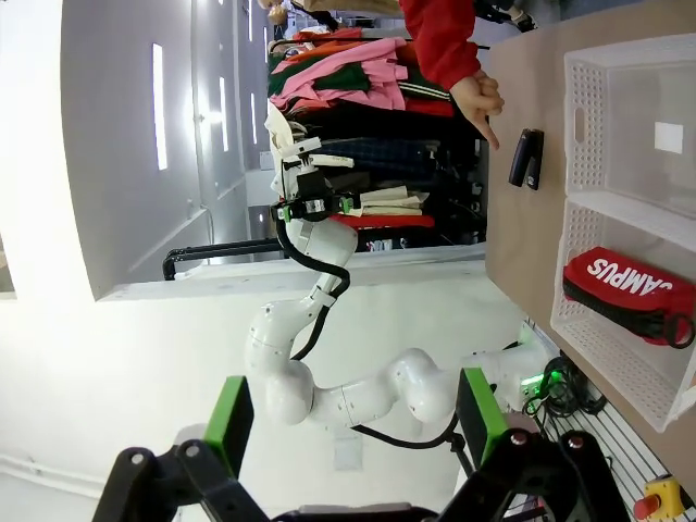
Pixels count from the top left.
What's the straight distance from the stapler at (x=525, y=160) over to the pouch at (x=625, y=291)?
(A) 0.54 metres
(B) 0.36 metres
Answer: (B) 0.36 metres
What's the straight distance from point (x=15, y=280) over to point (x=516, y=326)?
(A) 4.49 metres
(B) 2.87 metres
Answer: (B) 2.87 metres
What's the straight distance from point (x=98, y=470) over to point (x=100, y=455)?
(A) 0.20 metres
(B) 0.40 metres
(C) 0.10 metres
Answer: (A) 0.20 metres
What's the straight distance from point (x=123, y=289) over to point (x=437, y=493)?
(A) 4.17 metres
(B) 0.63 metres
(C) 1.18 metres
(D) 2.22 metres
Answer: (D) 2.22 metres
